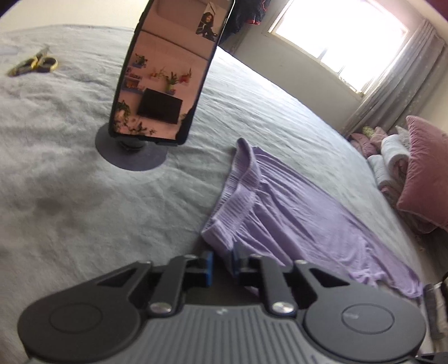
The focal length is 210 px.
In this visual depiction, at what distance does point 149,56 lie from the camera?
0.437 ft

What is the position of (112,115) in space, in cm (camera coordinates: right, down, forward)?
(-8.8, -6.6, 14.2)

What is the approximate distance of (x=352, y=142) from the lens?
6.454ft

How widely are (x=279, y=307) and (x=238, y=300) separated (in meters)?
0.095

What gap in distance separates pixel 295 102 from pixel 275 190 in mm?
1160

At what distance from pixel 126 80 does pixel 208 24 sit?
90 millimetres

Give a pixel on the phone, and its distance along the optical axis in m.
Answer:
[168, 73], 0.150 m

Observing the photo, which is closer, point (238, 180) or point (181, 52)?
point (181, 52)

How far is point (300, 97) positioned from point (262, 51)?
751mm

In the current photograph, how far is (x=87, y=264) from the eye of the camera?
10.8 centimetres

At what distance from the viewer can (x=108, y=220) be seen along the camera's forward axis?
0.140m

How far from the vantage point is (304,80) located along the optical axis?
6.825 ft

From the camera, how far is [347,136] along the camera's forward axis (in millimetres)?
2032

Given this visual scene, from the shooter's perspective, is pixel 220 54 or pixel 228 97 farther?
pixel 220 54

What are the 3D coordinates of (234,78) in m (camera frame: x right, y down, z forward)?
(0.049, -0.467, 0.736)

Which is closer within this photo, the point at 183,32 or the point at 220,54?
the point at 183,32

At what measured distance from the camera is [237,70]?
0.974 metres

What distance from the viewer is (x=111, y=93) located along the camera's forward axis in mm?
252
